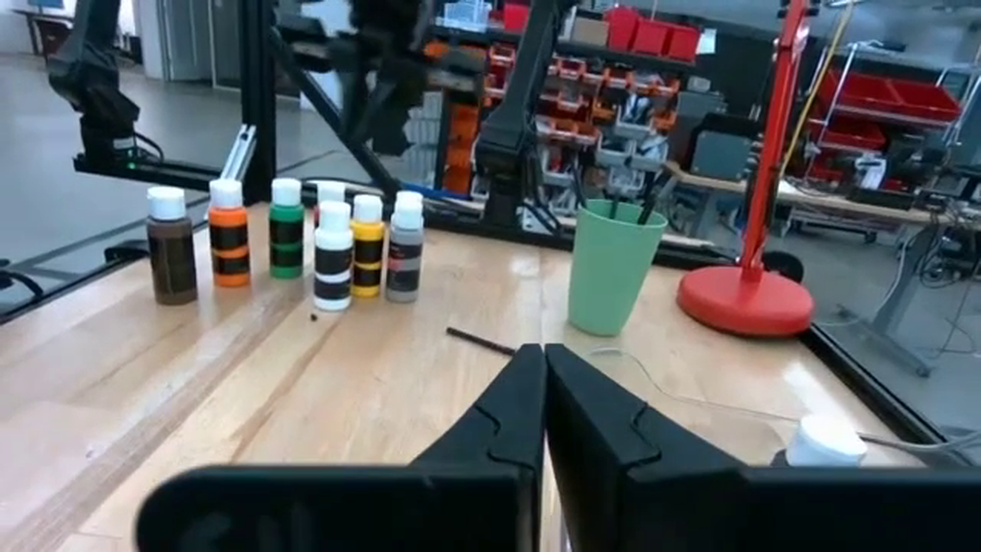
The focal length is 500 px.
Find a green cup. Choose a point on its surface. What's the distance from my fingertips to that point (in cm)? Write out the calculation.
Where the fingertips would meet: pixel (540, 365), depth ~ 10.9 cm
Green cup: pixel (615, 269), depth ~ 47.1 cm
Ahead = object depth - fingertip depth = 47.1 - 10.9 = 36.2 cm
Right of the fingertips ~ 10.5 cm
Down from the fingertips ~ -2.9 cm
Distance = sqrt(ahead**2 + right**2 + down**2) = sqrt(36.2**2 + 10.5**2 + (-2.9)**2) = 37.8 cm
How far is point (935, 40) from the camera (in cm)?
379.5
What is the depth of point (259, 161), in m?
0.707
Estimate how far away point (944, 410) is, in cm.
207.3
